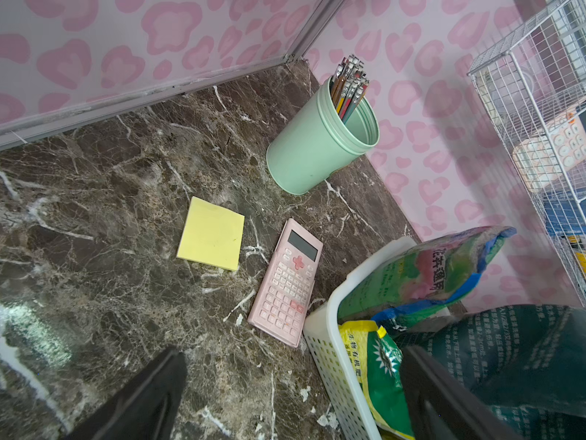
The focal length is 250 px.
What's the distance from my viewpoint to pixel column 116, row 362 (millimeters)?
232 mm
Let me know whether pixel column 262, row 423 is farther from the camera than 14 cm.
yes
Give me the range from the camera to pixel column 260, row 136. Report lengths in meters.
0.436 m
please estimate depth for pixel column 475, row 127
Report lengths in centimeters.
52.4 cm
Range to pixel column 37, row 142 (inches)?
9.7 in
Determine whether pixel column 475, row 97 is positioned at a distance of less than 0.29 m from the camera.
no
